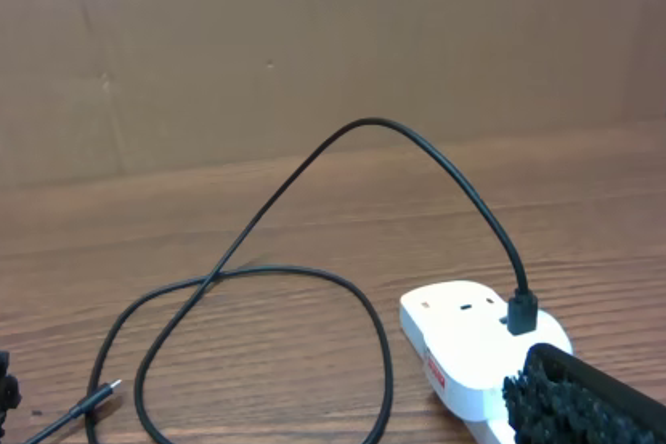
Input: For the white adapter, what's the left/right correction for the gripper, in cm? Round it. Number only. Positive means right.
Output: 10
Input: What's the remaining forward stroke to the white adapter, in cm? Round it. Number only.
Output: 13
